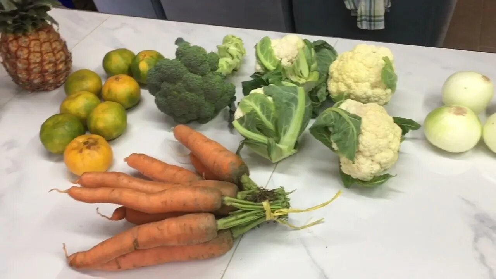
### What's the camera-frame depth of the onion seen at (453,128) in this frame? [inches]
35 inches.

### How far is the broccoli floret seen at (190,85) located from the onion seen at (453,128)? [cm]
38 centimeters.

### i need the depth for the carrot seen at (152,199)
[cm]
83 centimeters.

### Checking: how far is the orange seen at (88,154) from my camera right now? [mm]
927 millimeters.

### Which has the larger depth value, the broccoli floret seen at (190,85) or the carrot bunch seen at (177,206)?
The broccoli floret.

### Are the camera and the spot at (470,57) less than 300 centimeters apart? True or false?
True.

